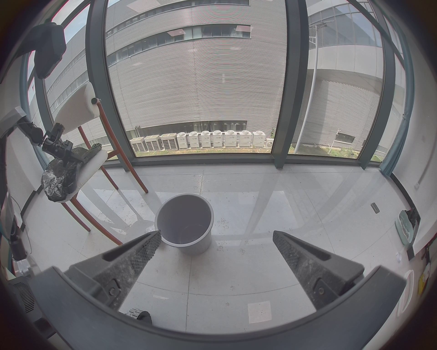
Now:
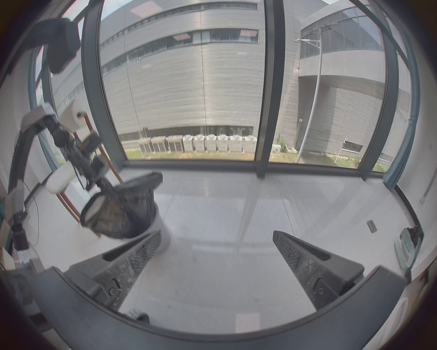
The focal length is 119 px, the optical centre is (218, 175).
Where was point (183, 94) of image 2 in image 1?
[176, 91]
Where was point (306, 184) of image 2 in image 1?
[300, 174]
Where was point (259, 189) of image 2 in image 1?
[257, 182]
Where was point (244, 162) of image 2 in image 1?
[239, 156]
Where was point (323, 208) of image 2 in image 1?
[318, 196]
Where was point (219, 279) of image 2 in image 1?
[229, 273]
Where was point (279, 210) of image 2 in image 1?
[278, 200]
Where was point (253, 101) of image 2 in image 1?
[246, 96]
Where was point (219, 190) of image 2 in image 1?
[218, 186]
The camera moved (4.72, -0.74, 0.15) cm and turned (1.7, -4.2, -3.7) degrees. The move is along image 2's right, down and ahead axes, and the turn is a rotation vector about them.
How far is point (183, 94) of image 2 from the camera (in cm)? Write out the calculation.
Match in image 1: (176, 91)
Lens distortion: too large to triangulate
Depth ~ 75.6 cm
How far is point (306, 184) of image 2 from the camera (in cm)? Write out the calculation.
Match in image 1: (300, 174)
Lens distortion: too large to triangulate
Depth ~ 85.2 cm
